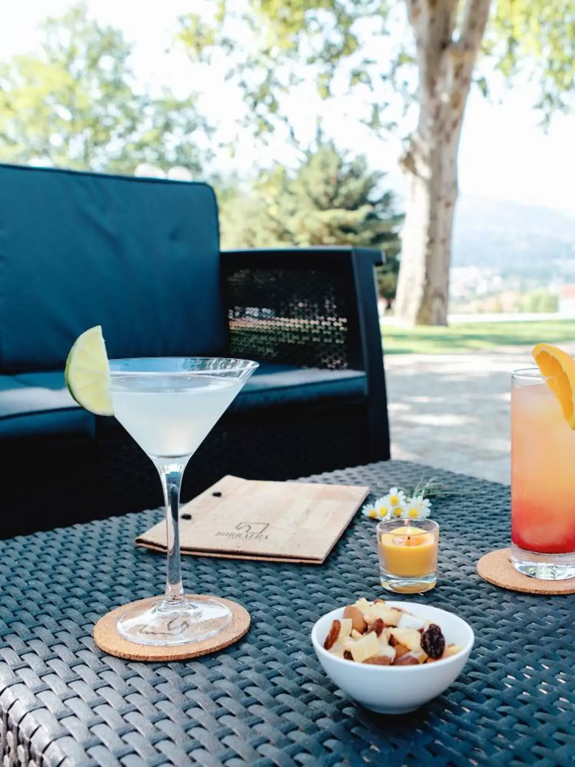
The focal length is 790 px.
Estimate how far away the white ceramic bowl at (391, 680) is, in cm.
59.8
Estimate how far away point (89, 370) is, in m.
0.729
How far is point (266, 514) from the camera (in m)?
1.066
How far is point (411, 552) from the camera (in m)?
0.853
